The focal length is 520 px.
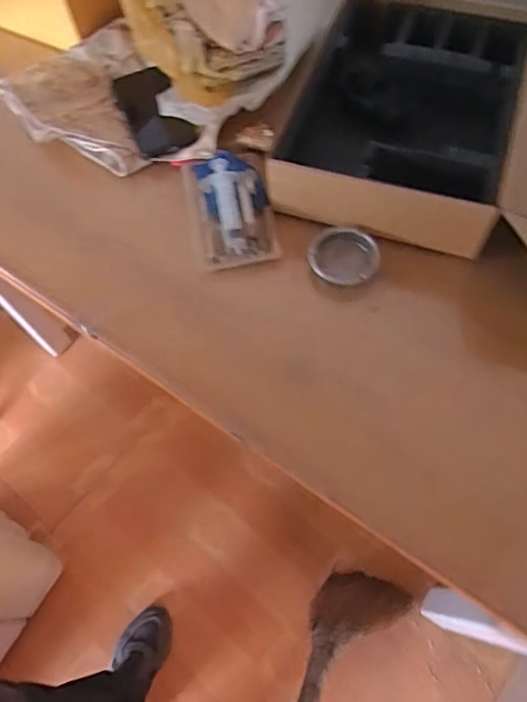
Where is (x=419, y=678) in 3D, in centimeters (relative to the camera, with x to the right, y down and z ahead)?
(31.0, 64.9, 103.0)

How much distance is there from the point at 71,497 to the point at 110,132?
0.889 m

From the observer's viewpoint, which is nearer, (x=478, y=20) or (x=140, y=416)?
(x=478, y=20)

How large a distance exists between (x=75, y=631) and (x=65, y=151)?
1.965 m

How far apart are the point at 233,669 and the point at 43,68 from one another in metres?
1.155

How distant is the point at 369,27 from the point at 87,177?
1982mm

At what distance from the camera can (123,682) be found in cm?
95.7

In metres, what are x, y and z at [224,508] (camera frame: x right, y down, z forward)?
(-0.093, 0.372, 1.231)

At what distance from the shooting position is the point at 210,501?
1.241m

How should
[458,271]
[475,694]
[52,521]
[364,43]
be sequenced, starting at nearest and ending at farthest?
[458,271]
[364,43]
[475,694]
[52,521]

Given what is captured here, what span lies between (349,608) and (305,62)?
96.7cm

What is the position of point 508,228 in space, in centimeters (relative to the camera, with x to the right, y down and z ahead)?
(26.1, -13.1, 55.4)

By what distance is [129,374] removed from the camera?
1.323 metres

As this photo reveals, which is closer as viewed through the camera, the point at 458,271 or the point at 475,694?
the point at 458,271

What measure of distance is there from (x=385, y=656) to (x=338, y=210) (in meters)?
0.916

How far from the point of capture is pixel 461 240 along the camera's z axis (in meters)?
0.589

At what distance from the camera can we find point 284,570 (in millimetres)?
1151

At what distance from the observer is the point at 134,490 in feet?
4.146

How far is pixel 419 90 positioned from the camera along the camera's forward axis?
0.646 metres

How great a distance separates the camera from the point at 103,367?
1337 mm

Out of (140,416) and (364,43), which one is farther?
(140,416)

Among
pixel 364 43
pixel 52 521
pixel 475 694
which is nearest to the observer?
pixel 364 43

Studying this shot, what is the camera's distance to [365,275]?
58.9 cm
